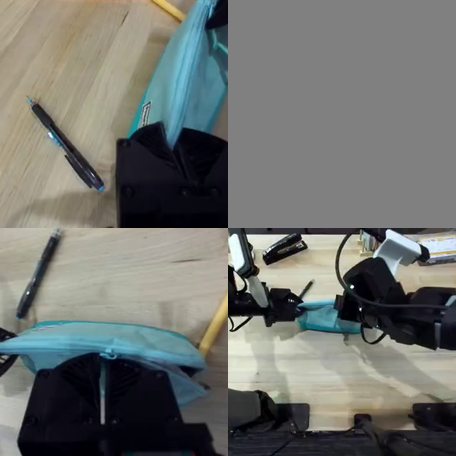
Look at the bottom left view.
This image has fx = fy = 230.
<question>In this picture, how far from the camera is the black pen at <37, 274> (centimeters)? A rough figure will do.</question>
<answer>33</answer>
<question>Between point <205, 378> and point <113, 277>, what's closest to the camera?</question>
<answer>point <205, 378></answer>
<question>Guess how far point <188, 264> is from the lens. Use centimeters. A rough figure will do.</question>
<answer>26</answer>
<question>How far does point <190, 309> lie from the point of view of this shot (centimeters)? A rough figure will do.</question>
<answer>26</answer>
